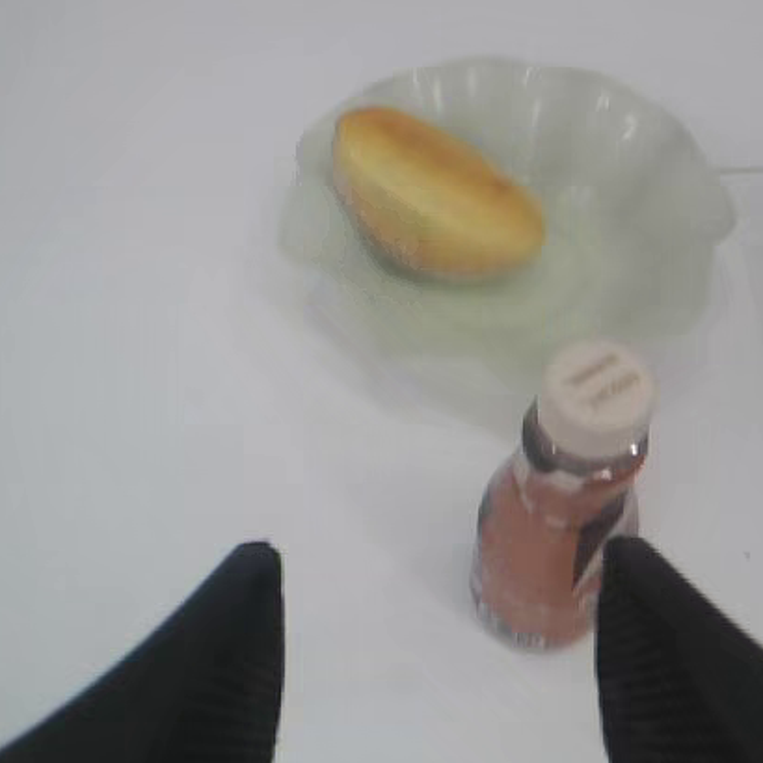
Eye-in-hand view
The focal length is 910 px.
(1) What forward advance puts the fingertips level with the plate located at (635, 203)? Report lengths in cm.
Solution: I'd say 38.0 centimetres.
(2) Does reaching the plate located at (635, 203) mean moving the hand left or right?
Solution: From what I can see, right.
